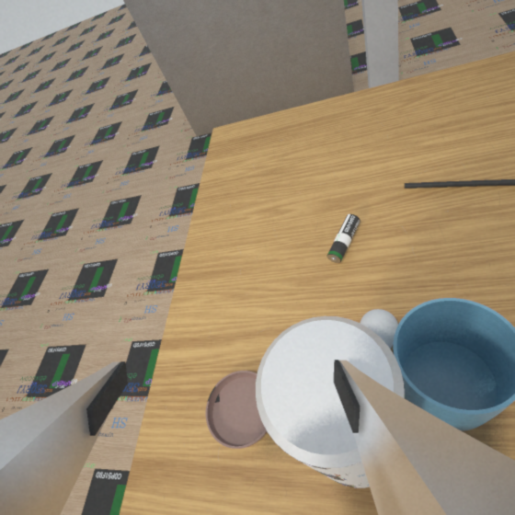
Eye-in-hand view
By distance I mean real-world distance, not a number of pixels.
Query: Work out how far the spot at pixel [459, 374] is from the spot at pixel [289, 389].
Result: approximately 5.9 inches
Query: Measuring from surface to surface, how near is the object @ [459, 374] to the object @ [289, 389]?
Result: approximately 0.3 inches
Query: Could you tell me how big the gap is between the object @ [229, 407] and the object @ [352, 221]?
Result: approximately 4.8 inches
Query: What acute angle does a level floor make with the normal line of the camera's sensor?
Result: approximately 50°
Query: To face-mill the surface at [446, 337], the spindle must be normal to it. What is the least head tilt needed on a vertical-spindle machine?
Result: approximately 85°
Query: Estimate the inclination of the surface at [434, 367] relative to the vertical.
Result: approximately 90°
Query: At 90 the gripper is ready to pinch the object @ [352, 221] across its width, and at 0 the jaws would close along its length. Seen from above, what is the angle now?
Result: approximately 60°
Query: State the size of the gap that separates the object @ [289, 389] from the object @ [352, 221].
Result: approximately 4.3 inches
